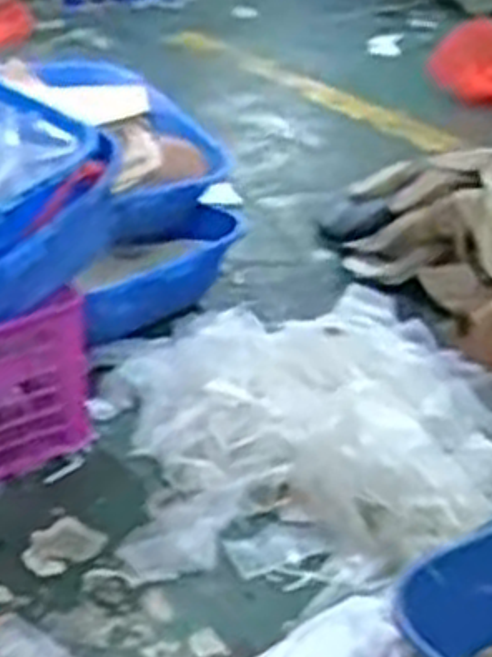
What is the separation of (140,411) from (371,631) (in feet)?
2.504

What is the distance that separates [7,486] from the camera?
2.115m

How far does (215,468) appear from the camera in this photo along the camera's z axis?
6.710ft

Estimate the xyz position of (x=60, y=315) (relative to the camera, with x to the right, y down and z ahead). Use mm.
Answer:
(-329, -24, 2147)

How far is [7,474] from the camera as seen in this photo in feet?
6.959

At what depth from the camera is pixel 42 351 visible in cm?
215.1

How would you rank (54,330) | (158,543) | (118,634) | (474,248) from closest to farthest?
(118,634), (158,543), (54,330), (474,248)

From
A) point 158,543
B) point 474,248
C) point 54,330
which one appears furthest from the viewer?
point 474,248

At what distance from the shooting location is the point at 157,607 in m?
1.794

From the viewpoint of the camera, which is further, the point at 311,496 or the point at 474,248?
the point at 474,248

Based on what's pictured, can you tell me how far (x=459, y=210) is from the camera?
8.564 feet

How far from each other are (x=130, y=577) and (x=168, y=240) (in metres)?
0.932

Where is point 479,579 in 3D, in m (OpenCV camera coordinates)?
(0.319, 0.344, 1.678)

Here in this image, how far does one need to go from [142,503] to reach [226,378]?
280 mm

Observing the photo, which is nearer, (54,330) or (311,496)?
(311,496)

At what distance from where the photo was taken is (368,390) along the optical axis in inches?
78.67

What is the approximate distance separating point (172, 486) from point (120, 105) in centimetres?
101.3

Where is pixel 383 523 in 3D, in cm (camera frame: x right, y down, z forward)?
(20.7, 29.5, 185.2)

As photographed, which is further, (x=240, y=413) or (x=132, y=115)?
(x=132, y=115)

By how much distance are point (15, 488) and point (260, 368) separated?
1.581ft

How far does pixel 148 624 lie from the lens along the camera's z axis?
1.765 m

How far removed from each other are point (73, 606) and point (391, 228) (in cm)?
131.2

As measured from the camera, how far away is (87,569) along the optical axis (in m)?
1.893
